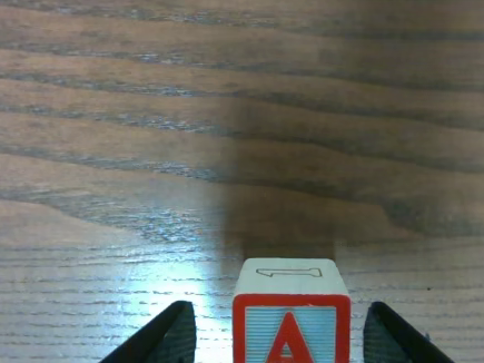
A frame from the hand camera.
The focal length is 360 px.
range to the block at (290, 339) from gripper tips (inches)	0.3
